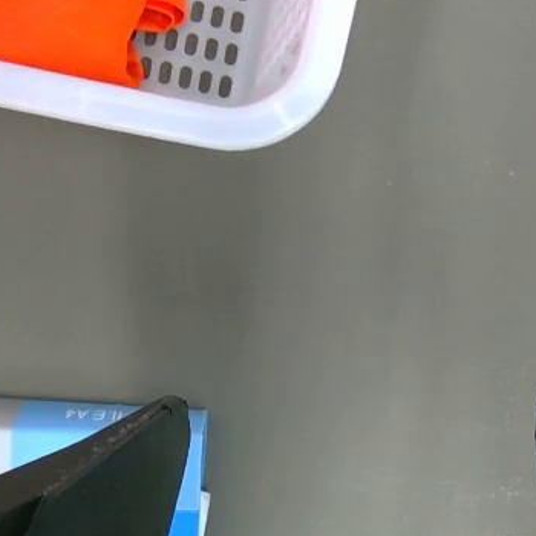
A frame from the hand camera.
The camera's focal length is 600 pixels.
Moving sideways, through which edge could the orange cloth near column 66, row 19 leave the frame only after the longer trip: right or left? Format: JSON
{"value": "right"}

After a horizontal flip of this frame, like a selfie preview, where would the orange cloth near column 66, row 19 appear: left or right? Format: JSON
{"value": "right"}

